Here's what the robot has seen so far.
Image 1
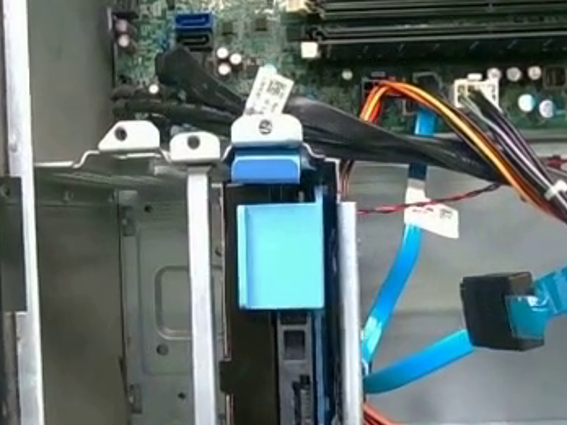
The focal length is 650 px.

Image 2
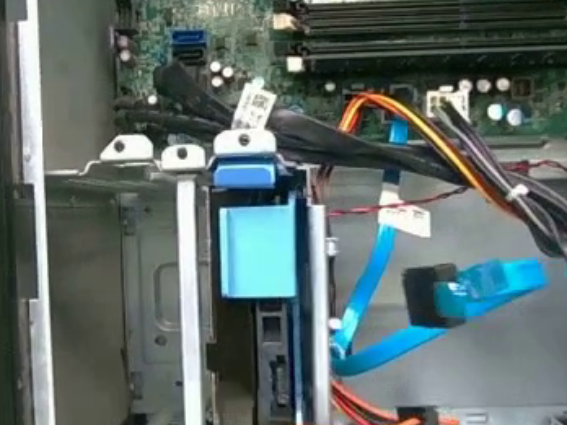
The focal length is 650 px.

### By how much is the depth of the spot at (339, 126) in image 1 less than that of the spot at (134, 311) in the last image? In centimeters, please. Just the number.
11.0

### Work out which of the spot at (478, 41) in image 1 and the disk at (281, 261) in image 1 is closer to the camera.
disk at (281, 261) in image 1

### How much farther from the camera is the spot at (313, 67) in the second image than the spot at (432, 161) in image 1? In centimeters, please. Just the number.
6.4

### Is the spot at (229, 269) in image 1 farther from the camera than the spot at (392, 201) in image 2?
No

